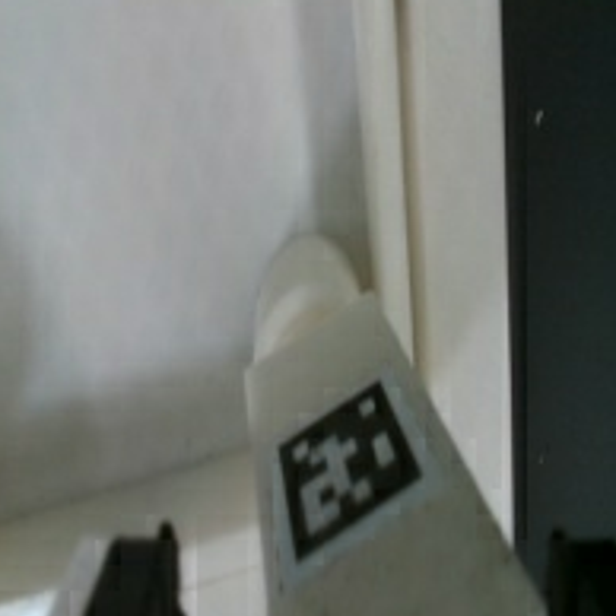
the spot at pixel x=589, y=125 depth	144 mm.
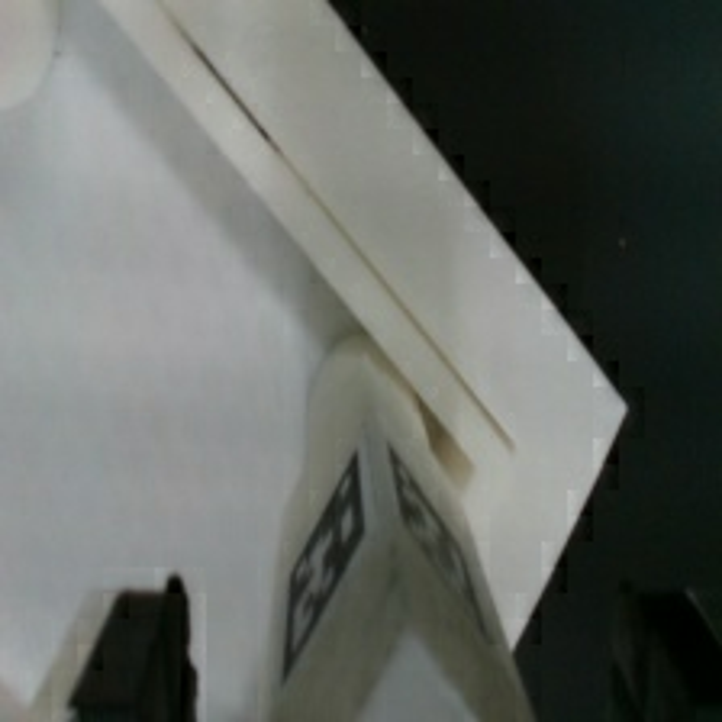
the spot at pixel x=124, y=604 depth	76 mm.
